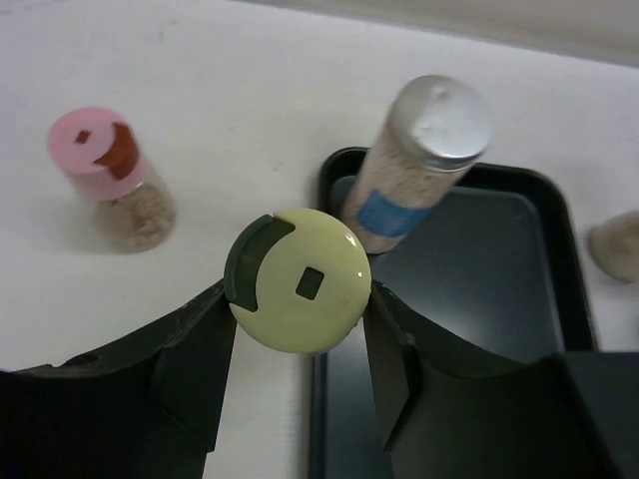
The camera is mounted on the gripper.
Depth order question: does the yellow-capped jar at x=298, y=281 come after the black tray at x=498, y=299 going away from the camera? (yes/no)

no

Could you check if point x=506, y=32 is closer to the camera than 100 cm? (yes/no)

yes

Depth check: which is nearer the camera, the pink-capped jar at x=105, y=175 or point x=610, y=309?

pink-capped jar at x=105, y=175

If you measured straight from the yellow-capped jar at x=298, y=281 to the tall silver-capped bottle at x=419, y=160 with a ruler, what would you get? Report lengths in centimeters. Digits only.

12.5

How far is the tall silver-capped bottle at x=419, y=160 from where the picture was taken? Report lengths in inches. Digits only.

8.4

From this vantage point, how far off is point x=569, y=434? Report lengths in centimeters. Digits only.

3.3

